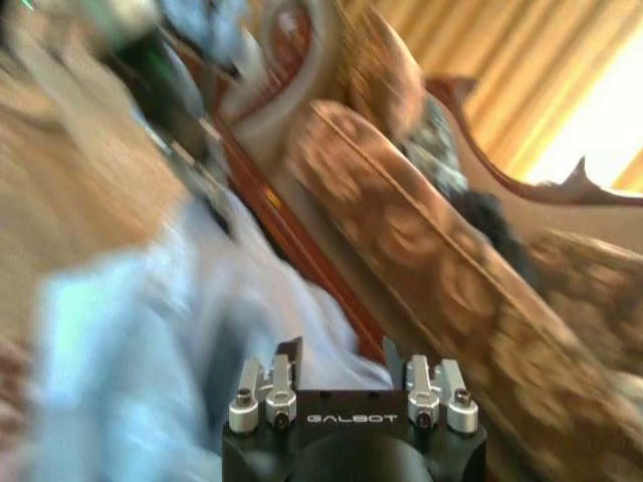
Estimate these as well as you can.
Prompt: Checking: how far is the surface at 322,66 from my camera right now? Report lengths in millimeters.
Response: About 1032 millimeters

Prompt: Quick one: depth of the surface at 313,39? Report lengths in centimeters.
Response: About 102.8 centimeters

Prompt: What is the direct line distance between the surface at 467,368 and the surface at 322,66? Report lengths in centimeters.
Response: About 77.2 centimeters

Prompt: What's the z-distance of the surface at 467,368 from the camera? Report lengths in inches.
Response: About 28.4 inches

